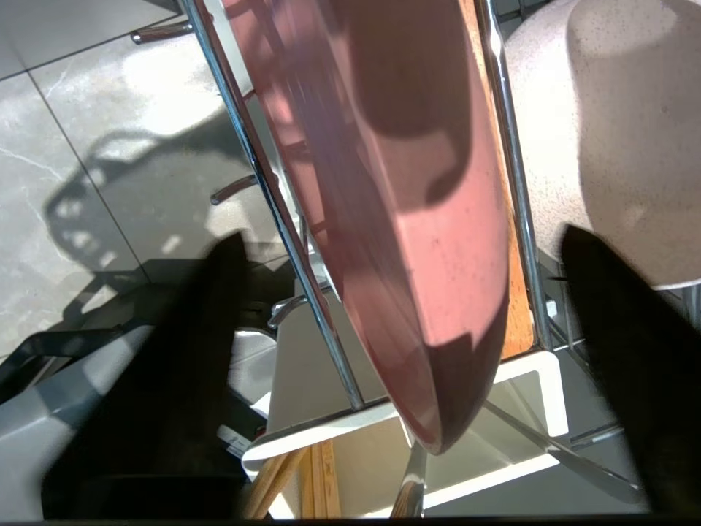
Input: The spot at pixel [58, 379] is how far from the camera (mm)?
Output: 597 millimetres
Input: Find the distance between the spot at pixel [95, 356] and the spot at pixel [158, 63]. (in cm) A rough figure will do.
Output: 40 centimetres
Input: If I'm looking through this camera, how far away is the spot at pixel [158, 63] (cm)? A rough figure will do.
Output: 67 centimetres
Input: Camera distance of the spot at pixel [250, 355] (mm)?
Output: 586 millimetres
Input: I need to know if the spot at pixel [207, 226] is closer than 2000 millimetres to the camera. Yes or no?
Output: Yes
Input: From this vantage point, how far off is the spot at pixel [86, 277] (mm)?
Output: 801 millimetres
